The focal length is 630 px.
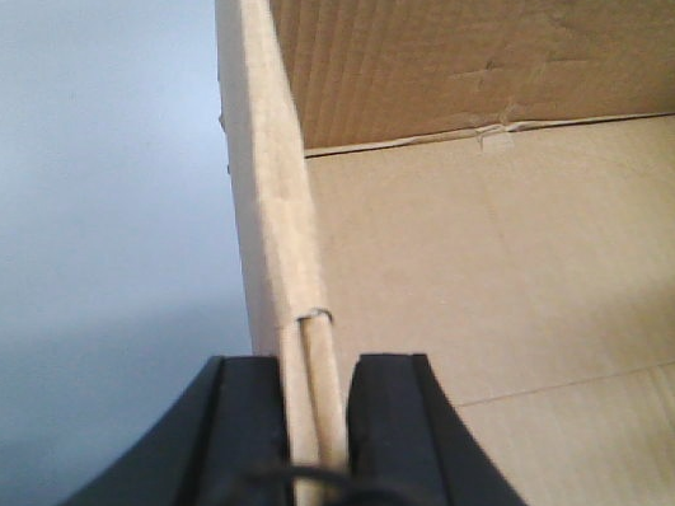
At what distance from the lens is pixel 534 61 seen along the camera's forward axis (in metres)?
0.316

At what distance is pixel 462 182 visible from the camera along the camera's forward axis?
13.74 inches

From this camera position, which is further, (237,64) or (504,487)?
(237,64)

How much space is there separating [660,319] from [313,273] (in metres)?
0.289

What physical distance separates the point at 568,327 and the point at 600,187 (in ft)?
0.294

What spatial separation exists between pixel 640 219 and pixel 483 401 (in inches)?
5.61

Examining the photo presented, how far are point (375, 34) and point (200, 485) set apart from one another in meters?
0.237

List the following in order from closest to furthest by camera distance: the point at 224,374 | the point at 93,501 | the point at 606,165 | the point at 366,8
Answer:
the point at 93,501 < the point at 224,374 < the point at 366,8 < the point at 606,165

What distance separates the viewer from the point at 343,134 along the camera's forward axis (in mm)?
334

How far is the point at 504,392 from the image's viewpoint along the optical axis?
30.2 centimetres

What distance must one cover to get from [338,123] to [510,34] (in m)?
0.093

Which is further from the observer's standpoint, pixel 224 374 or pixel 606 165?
pixel 606 165

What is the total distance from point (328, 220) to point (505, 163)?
0.111 metres

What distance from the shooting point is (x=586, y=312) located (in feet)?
1.071

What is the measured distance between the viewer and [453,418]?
0.090 metres

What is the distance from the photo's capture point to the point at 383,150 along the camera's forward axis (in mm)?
350

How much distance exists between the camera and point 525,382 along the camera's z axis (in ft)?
1.002

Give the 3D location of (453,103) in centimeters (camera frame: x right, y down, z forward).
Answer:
(6.2, -8.0, 33.4)

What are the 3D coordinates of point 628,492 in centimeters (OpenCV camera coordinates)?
(12.7, 10.5, 29.1)

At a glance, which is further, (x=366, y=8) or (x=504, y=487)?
(x=366, y=8)

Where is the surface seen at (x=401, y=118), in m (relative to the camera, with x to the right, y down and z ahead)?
(0.034, -0.072, 0.335)

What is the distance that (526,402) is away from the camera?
30.1cm

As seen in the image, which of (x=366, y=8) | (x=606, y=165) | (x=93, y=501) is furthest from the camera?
(x=606, y=165)
